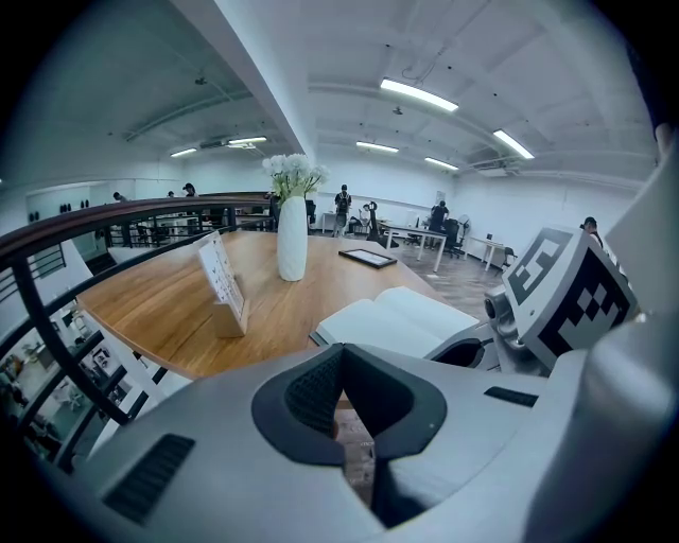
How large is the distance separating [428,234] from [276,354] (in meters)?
3.10

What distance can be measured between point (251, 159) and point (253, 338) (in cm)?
639.0

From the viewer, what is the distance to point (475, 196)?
440.1 centimetres

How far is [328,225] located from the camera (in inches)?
219.00

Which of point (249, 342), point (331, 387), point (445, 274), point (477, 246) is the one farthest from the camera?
point (477, 246)

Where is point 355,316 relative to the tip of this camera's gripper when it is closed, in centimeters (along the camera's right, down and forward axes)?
(2.3, 3.5, 17.8)

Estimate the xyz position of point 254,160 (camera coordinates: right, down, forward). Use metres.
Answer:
(-2.907, -3.700, 4.467)

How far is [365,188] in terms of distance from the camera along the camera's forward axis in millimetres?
5108

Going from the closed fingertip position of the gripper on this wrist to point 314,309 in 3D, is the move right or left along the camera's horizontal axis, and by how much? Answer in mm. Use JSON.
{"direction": "left", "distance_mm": 56}

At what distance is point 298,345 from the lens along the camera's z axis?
21.3cm

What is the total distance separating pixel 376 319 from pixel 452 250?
571.4 centimetres

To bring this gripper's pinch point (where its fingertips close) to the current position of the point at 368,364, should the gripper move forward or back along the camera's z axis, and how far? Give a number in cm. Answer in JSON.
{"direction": "back", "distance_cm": 3.3}

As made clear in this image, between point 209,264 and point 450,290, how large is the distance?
284.8cm

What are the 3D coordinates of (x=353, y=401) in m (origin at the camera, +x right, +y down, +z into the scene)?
(0.010, 0.088, 0.088)

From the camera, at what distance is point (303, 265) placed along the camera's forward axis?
1.355 feet

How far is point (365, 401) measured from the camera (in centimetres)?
7.8

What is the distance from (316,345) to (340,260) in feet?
1.38

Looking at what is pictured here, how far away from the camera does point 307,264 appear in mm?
529

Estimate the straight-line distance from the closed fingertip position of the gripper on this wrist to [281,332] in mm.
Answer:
163

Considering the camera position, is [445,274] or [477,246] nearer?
[445,274]

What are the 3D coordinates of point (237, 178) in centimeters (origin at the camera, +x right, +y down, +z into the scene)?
(-351.7, -311.0, 452.9)

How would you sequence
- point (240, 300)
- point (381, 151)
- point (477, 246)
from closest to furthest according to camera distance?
point (240, 300) < point (477, 246) < point (381, 151)

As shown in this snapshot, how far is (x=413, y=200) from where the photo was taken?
526.3cm

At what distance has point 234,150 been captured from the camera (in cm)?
418.9

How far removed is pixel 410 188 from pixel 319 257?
5.95 metres

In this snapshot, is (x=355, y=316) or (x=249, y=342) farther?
(x=355, y=316)

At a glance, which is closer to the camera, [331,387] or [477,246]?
[331,387]
